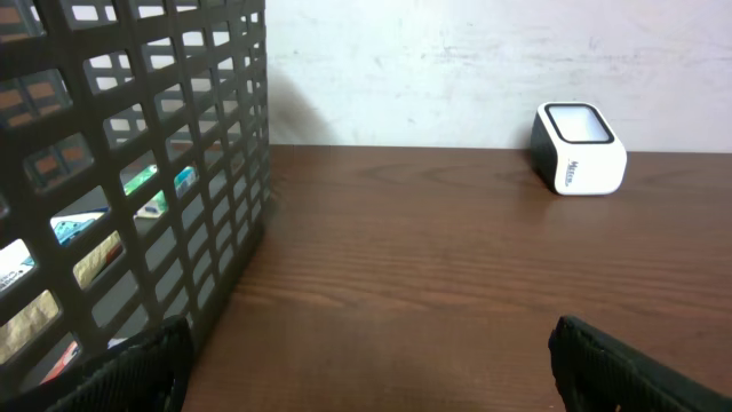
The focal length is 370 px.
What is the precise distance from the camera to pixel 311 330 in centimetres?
30.1

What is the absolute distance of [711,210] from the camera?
0.446 m

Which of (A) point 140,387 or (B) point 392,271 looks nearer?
(A) point 140,387

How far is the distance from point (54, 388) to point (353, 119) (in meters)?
0.559

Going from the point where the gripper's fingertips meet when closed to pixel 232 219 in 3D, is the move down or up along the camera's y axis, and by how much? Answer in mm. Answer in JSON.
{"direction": "up", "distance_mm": 23}

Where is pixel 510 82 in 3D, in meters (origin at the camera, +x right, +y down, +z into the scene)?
(0.211, -0.184, 0.550)

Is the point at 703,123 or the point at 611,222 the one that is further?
the point at 703,123

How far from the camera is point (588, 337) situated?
0.260 ft

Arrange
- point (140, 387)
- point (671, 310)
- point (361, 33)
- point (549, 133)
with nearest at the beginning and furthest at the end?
point (140, 387) → point (671, 310) → point (549, 133) → point (361, 33)

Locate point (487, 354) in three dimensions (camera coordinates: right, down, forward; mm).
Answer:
(90, 112, 281)

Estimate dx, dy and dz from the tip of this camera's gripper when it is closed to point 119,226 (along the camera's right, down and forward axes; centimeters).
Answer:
(-11.1, -2.5, 7.0)

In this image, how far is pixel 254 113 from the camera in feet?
1.071

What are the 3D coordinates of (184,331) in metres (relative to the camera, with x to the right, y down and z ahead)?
(-0.047, 0.032, 0.094)

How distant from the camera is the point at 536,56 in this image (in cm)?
52.8

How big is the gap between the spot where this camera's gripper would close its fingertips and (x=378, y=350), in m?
0.205

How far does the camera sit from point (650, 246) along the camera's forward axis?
0.387 metres

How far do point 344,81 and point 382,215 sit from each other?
237mm

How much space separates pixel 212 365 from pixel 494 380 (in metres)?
0.207

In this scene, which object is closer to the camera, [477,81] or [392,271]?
[392,271]

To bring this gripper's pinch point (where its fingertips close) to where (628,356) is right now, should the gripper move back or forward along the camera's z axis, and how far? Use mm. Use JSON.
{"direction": "back", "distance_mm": 26}

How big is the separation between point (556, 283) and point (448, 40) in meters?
0.360

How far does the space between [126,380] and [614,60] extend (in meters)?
0.652

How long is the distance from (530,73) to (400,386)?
1.567ft

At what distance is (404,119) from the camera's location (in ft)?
1.930

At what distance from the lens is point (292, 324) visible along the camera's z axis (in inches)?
12.10

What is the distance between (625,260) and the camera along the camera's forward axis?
0.370m

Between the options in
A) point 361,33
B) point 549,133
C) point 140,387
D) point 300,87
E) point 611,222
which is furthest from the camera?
point 300,87
